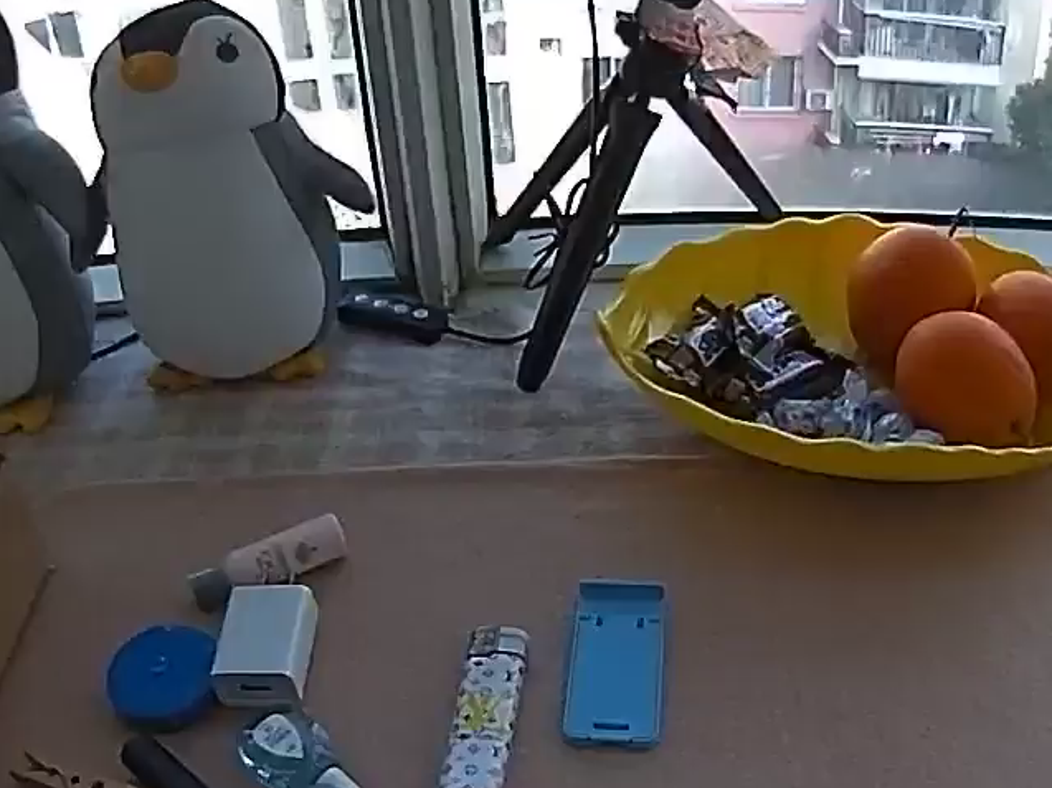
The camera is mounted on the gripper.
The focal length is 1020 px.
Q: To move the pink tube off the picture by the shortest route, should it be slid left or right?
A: left
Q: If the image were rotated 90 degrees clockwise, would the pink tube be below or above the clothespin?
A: below
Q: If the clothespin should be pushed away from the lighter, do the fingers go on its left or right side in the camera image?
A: right
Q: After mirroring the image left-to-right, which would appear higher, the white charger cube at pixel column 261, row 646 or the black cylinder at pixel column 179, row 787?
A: the white charger cube
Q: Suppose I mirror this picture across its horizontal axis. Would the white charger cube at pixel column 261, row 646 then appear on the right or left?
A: left
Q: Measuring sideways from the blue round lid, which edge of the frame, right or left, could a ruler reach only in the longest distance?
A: right
